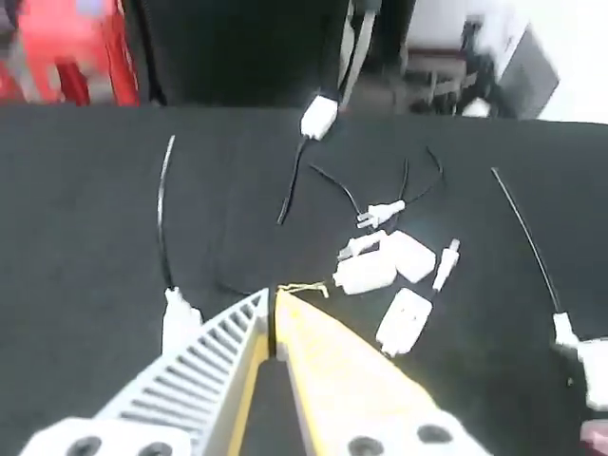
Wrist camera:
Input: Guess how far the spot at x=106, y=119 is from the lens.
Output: 53.1 cm
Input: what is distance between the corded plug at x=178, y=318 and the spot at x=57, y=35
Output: 108.5 cm
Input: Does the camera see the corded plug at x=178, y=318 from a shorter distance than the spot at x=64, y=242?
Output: yes
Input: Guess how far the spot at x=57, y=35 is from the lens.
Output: 112.3 cm
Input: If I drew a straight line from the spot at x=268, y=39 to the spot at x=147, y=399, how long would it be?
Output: 73.1 cm
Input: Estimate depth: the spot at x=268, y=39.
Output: 72.9 cm
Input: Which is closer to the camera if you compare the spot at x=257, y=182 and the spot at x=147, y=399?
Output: the spot at x=147, y=399
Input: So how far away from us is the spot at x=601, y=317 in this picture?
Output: 40.4 cm
